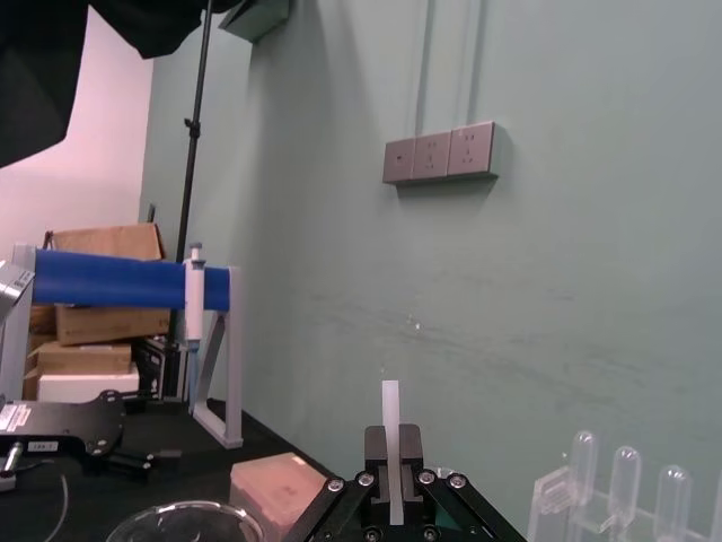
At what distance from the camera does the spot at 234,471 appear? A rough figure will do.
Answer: Depth: 0.51 m.
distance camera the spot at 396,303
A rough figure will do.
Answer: The camera is 0.95 m from the spot at 396,303.
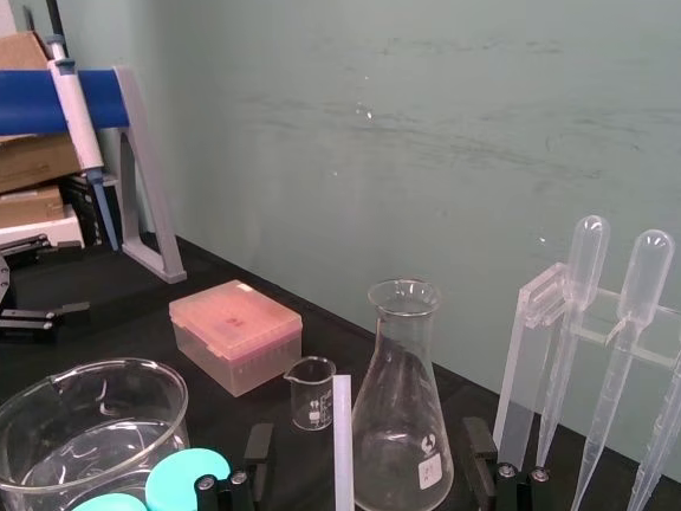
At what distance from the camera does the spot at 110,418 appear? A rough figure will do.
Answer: Depth: 0.27 m.
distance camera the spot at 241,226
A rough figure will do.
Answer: The camera is 1.18 m from the spot at 241,226.
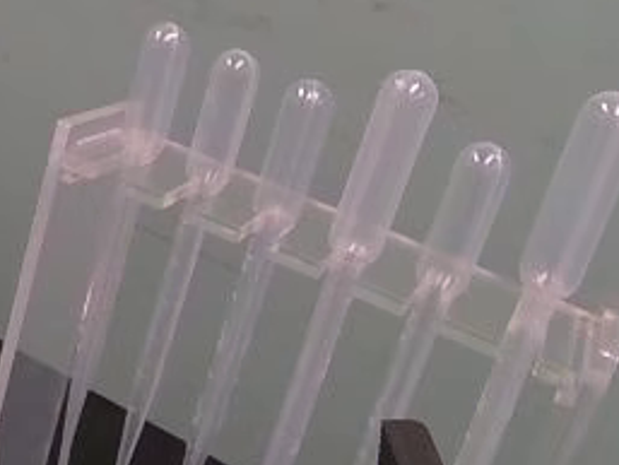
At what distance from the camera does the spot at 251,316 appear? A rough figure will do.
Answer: Depth: 0.27 m.
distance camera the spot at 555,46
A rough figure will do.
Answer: The camera is 0.62 m from the spot at 555,46.
